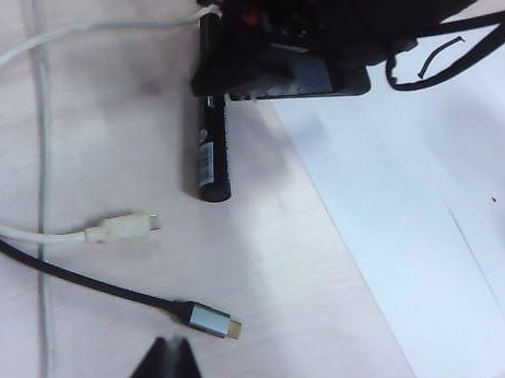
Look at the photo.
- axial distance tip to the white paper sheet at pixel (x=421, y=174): 23.0 cm
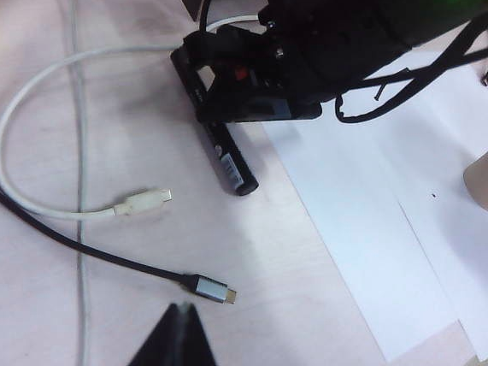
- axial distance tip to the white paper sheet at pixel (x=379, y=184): 22.3 cm
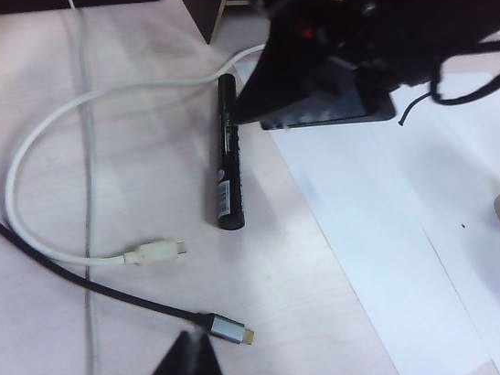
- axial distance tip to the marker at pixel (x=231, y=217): 16.5 cm
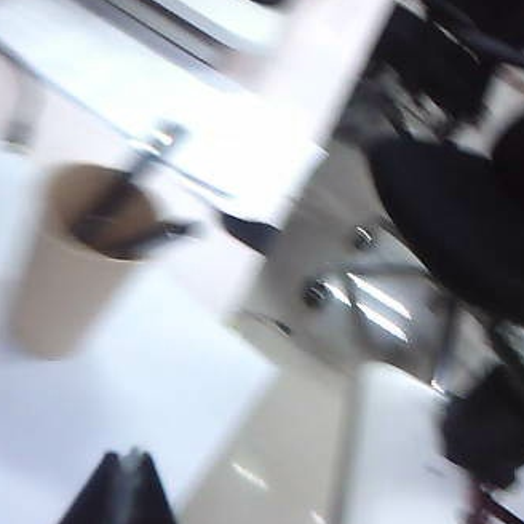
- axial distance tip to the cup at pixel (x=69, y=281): 22.6 cm
